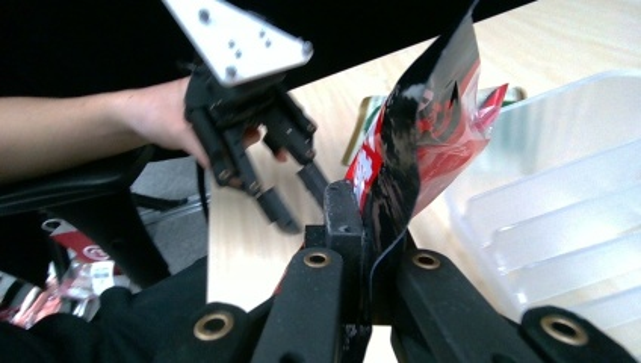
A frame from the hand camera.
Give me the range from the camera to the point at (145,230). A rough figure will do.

approx. 0.48 metres

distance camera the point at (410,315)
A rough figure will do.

approx. 0.06 metres

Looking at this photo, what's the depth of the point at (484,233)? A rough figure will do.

approx. 0.26 metres

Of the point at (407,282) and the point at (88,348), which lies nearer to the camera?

the point at (407,282)

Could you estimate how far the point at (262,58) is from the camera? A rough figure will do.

approx. 0.19 metres

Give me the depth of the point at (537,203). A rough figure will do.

approx. 0.27 metres

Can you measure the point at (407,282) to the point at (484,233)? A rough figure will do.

approx. 0.23 metres

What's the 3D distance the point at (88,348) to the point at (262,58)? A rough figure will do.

approx. 0.32 metres

